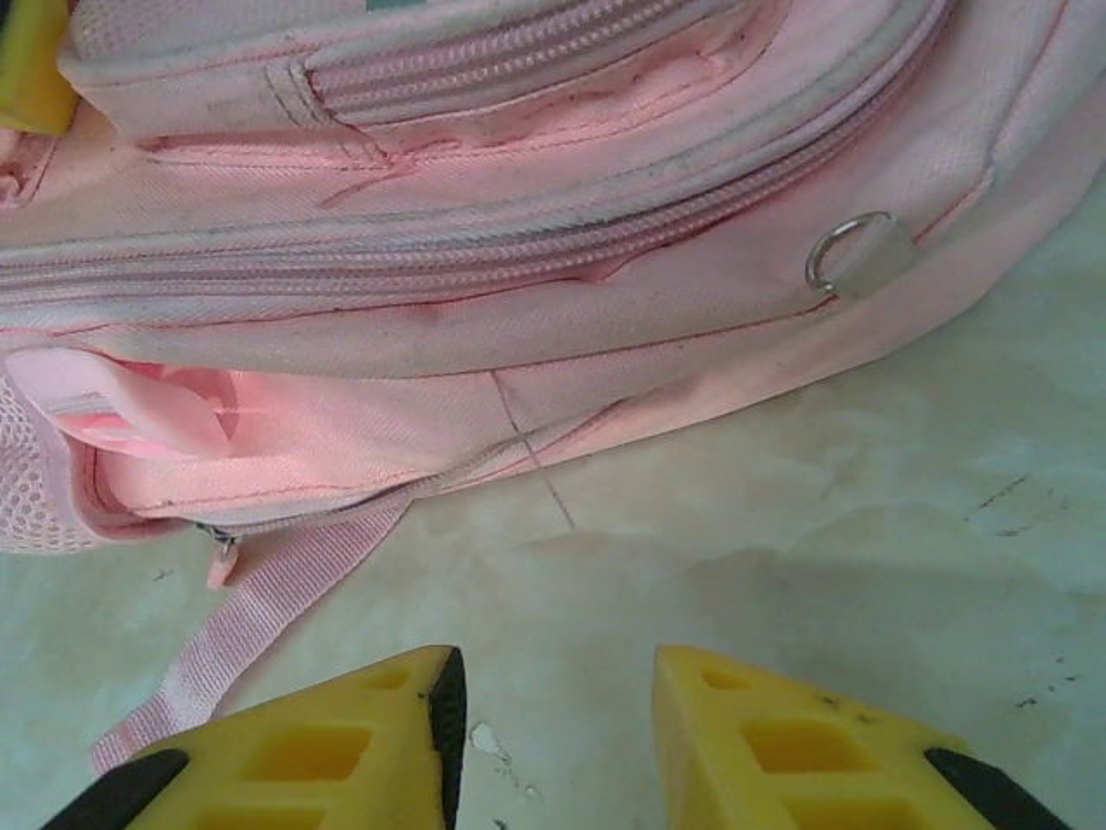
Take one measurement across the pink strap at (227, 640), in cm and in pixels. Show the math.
True size ≈ 9.0 cm
Endpoints: (99, 772), (342, 524)
Size in the image = √((342 − 99)² + (772 − 524)²) = 347 px
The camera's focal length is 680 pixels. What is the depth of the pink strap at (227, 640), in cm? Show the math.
Depth = focal length × true size / size in the image = 680 × 9.0 / 347 = 17.6 cm
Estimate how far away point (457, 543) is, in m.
0.175
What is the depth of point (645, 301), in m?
0.116
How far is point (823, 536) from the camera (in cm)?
14.3
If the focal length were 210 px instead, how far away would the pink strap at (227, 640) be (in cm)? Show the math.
Depth = focal length × true size / size in the image = 210 × 9.0 / 347 = 5.4 cm
